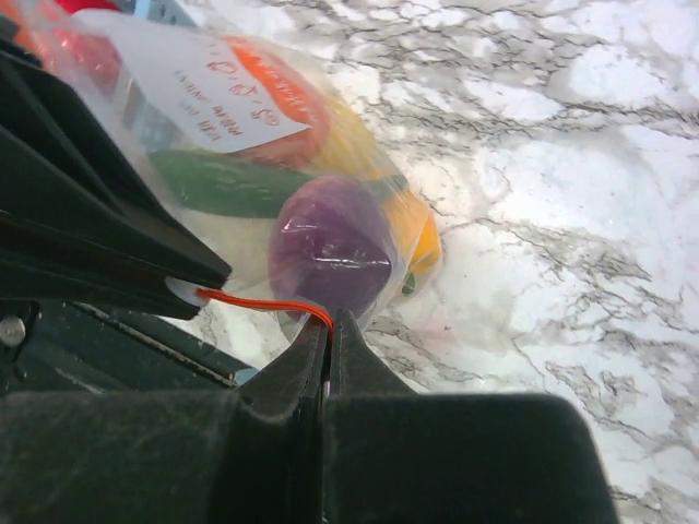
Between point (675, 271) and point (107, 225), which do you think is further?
point (675, 271)

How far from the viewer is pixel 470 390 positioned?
1.136 feet

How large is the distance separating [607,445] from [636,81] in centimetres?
27.9

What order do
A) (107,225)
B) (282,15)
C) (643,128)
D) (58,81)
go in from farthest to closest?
(282,15) > (643,128) > (58,81) > (107,225)

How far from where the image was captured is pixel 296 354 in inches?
4.10

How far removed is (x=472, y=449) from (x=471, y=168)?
1.084 feet

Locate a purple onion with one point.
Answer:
(327, 247)

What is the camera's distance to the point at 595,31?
320mm

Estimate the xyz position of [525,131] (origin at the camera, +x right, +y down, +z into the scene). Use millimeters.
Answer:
(135, -103, 331)

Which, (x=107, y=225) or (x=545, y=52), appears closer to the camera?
(x=107, y=225)

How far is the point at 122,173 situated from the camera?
0.131 metres

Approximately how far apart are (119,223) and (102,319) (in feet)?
1.164

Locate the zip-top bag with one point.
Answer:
[235,247]

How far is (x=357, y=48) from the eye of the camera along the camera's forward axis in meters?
0.351

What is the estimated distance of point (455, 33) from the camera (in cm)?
33.7

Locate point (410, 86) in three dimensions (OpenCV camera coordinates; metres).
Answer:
(0.047, -0.143, 0.345)

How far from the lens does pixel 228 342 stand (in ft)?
1.248

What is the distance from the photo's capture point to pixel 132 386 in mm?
399

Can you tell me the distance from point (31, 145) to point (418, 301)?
28.5 centimetres
